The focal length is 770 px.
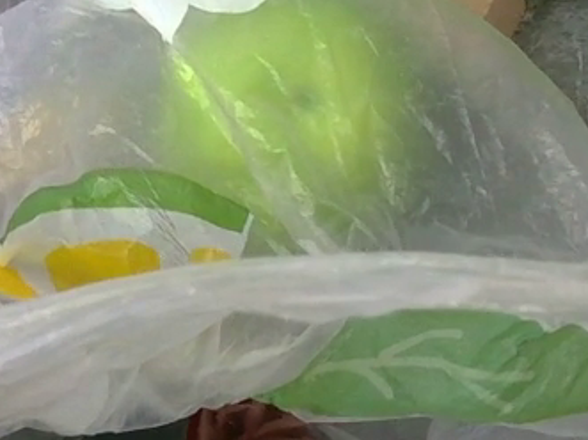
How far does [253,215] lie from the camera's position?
0.134 metres

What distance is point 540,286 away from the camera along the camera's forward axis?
114 mm

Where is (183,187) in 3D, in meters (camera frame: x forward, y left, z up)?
(0.137, 0.018, 0.005)

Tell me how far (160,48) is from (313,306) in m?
0.061

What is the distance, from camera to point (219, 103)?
0.142 metres

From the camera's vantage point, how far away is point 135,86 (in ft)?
0.484

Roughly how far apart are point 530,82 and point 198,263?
0.077m

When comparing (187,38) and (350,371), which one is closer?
(350,371)

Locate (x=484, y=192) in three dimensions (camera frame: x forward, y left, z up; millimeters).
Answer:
(141, -36, 5)

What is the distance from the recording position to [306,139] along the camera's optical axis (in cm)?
13.9

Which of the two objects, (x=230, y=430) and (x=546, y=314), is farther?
(x=230, y=430)

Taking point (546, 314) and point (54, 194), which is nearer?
point (546, 314)

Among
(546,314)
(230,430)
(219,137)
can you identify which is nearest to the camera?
(546,314)

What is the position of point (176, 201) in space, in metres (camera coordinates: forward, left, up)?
(0.136, 0.019, 0.003)

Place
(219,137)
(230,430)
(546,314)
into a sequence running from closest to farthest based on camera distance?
(546,314) < (219,137) < (230,430)

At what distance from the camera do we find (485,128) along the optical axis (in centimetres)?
14.6

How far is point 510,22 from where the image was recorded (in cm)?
21.1

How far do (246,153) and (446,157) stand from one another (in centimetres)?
3.7

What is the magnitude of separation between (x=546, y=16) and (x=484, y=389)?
140 millimetres

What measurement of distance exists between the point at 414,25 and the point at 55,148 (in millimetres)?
72

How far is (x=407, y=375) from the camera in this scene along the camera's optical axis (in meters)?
0.115

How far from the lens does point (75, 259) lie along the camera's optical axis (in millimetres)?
137

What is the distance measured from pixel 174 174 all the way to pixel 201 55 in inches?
0.94
